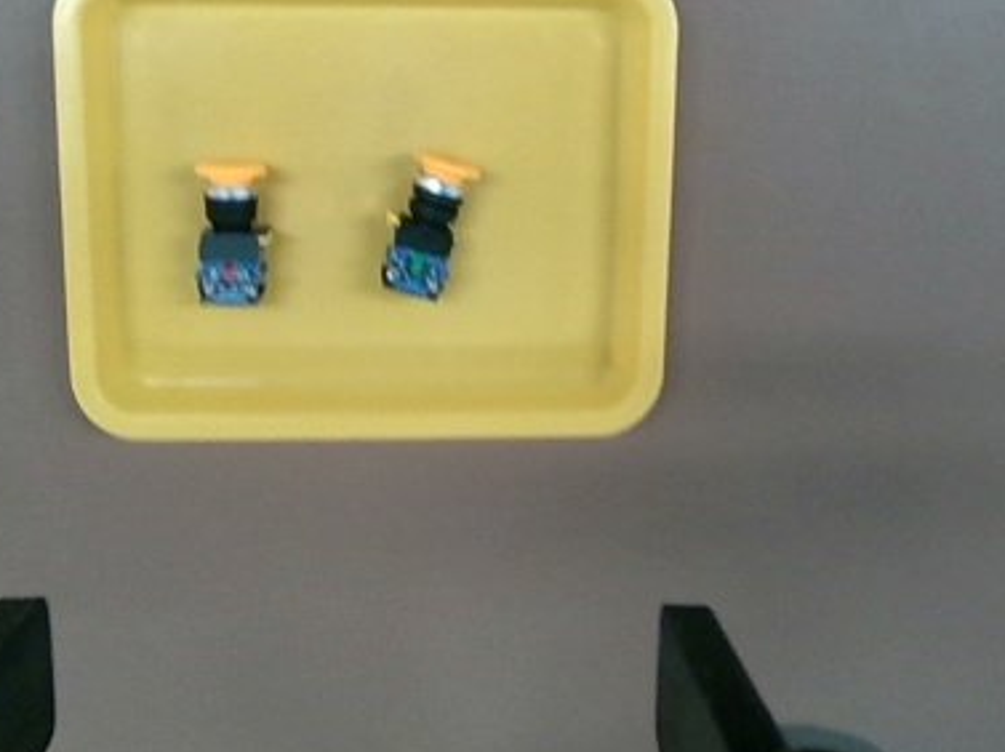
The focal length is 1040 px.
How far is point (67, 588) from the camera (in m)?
0.626
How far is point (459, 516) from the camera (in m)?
0.629
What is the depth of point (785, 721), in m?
0.661
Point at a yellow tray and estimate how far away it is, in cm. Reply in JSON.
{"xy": [326, 70], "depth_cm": 58.0}
